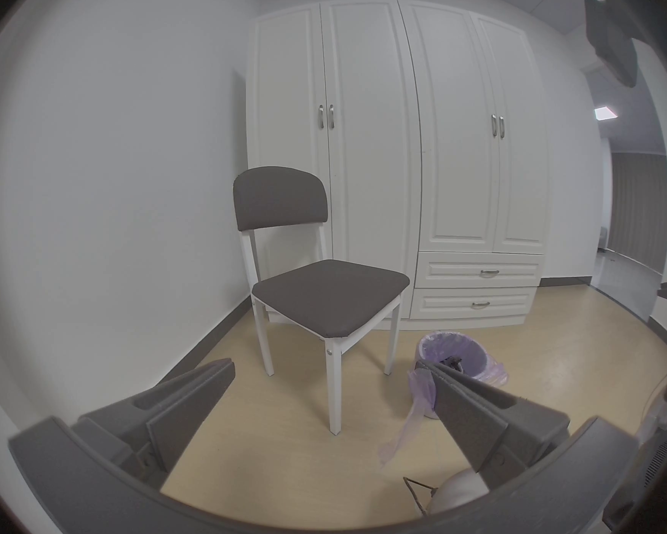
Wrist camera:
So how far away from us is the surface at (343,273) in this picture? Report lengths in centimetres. That's 65.0 cm.
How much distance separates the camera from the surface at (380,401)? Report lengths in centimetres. It's 63.0 cm away.
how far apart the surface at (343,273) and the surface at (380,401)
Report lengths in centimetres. My estimate is 48.8 cm.
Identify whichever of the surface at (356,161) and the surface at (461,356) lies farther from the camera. Looks like the surface at (356,161).
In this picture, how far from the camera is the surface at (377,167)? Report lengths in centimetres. It's roughly 78.6 cm from the lens.
